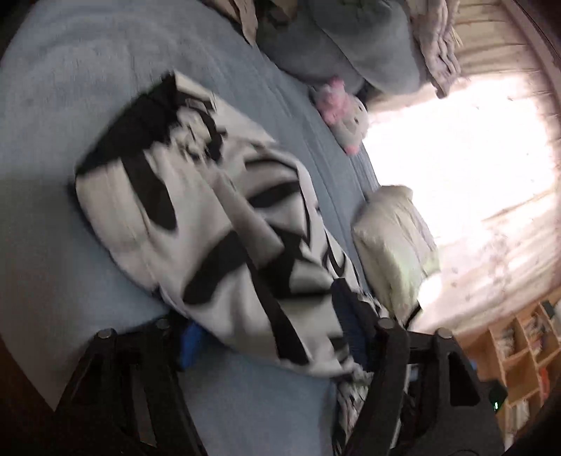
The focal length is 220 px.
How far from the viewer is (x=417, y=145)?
1227 mm

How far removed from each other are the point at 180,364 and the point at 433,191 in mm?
1706

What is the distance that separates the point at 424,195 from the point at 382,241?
1.267 meters

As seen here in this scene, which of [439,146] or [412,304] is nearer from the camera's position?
[412,304]

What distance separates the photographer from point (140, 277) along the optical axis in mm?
83

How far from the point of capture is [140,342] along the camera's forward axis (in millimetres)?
63

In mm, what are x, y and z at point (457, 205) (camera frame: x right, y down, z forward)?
(1319, -145, 1168)

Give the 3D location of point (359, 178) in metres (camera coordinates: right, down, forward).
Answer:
(0.243, -0.135, 0.595)

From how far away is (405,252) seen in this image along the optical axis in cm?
42.1

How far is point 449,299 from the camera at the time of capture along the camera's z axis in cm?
127.3

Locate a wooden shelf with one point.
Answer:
(519, 351)

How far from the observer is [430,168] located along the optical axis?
1.230 metres

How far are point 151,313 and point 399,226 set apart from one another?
50.4 cm

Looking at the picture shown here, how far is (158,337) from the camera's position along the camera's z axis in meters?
0.068

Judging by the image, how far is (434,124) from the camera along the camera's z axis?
109.6cm

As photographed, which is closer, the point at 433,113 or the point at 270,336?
the point at 270,336

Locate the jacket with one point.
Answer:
(210, 218)

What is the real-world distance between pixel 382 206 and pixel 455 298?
154.8cm
